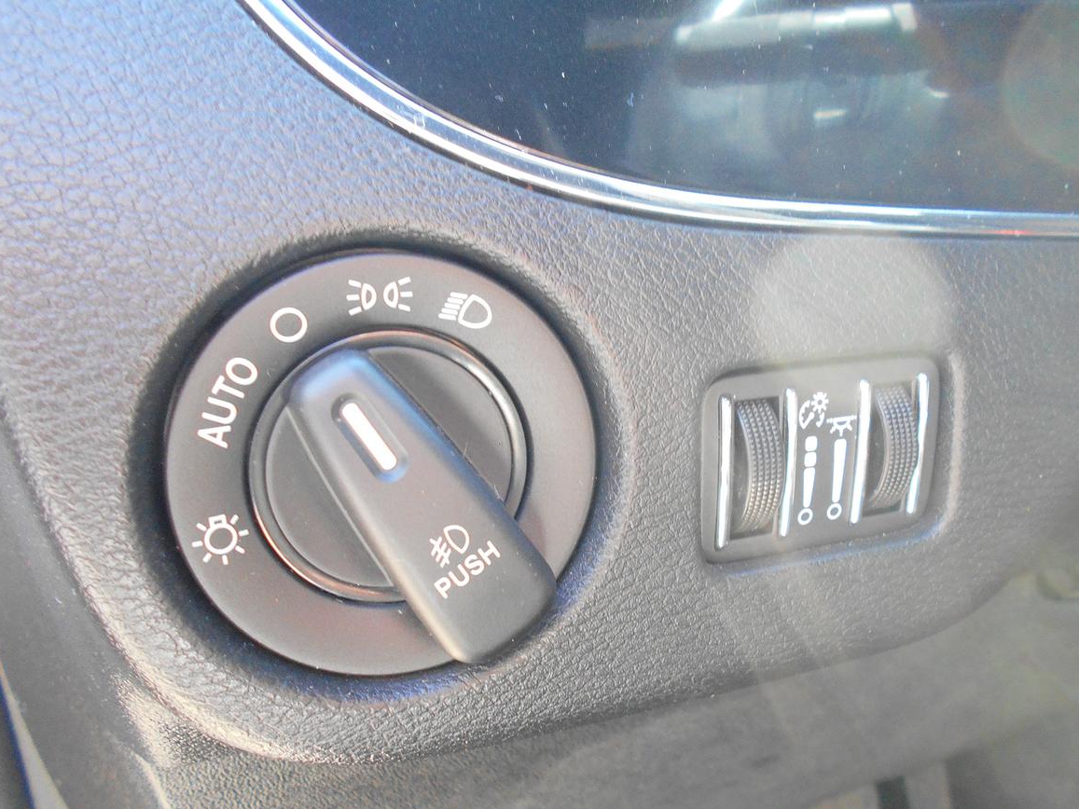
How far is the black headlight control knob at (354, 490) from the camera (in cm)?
14.7
